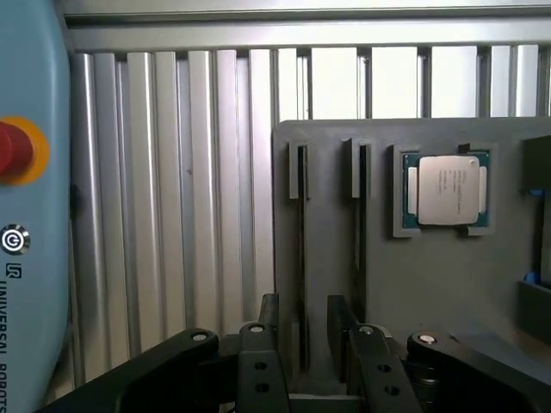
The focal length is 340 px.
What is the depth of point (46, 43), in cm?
18.4
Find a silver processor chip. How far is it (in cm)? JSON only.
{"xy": [448, 194], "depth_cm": 20.7}
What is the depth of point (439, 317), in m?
0.226
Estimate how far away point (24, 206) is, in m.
0.189
